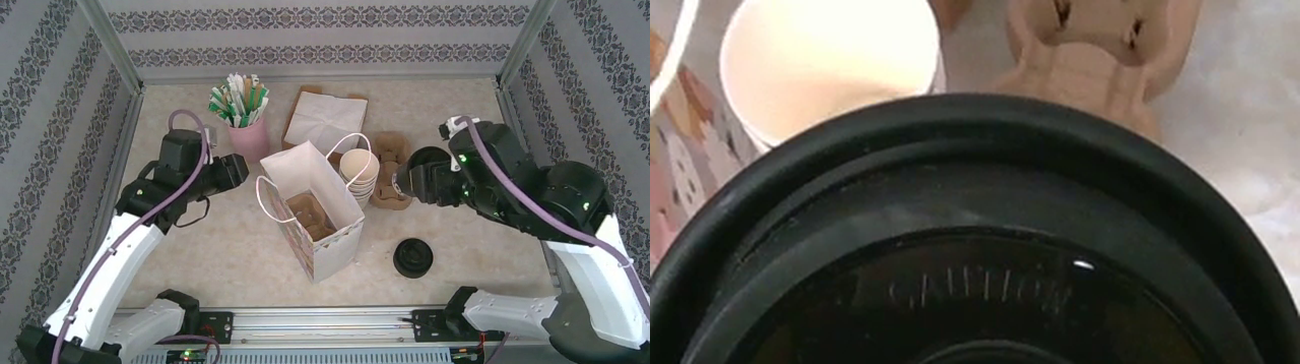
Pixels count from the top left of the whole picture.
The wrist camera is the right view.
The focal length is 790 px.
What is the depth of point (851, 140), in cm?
9.3
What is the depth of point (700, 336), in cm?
8.1
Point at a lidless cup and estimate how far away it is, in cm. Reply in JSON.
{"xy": [828, 53], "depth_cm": 36.3}
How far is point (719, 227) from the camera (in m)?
0.096
